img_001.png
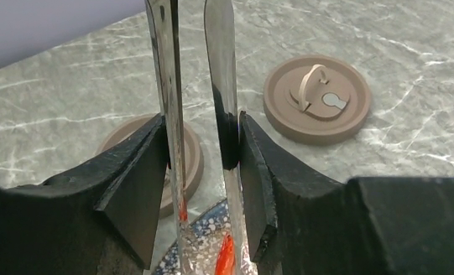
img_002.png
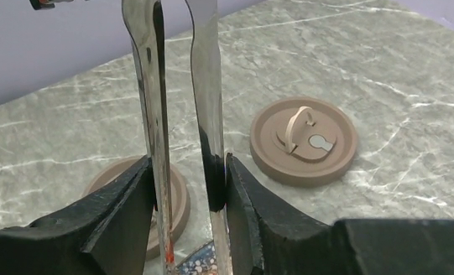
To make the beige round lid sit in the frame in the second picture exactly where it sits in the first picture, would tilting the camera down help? Yes
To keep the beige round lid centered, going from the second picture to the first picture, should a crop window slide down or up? Up
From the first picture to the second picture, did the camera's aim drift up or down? Up
